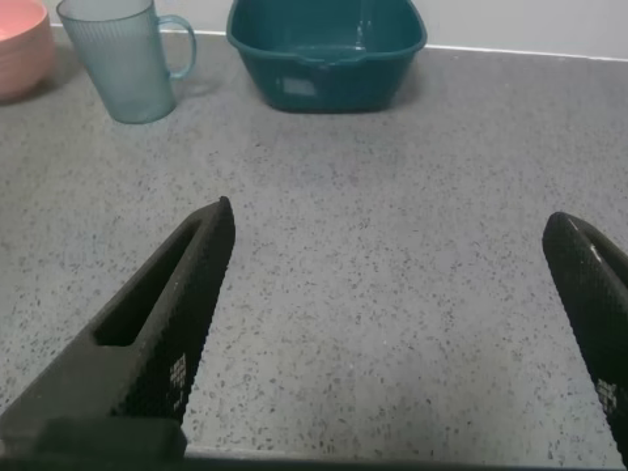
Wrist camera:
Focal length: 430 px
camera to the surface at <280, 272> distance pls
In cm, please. 33.0 cm
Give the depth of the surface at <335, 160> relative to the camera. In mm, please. 426 mm
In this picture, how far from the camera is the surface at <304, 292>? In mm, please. 317 mm
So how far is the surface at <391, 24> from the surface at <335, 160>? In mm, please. 221 mm
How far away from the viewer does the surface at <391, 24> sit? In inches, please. 20.5 in
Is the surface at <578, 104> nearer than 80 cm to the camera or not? yes
